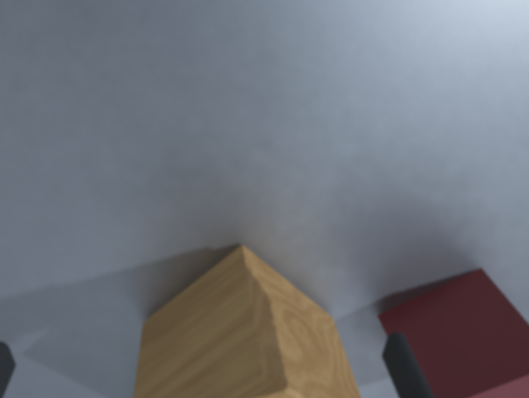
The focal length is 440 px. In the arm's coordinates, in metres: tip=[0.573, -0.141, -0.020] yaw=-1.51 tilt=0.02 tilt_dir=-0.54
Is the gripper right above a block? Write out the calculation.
Block: at (486, 367)
Spot straight below the gripper: (198, 229)
Offset right in the image ≈ 0.087 m
Offset up in the image ≈ -0.030 m
Image right, in the arm's axes = (cos(yaw), sin(yaw)) = (cos(-1.51), sin(-1.51)) = (0.061, -0.998)
Image up, in the arm's axes = (-sin(yaw), cos(yaw)) = (0.998, 0.061)
Move = offset right × image right + offset up × image up = 0.087 × (0.061, -0.998) + (-0.030) × (0.998, 0.061) = (-0.025, -0.089) m
Target = tip + move = (0.573, -0.141) + (-0.025, -0.089) = (0.548, -0.230) m
Length of the move = √((-0.025)² + (-0.089)²) = 0.092 m
Lined up (within 0.02 m)? 0.092 ≥ 0.02, so no
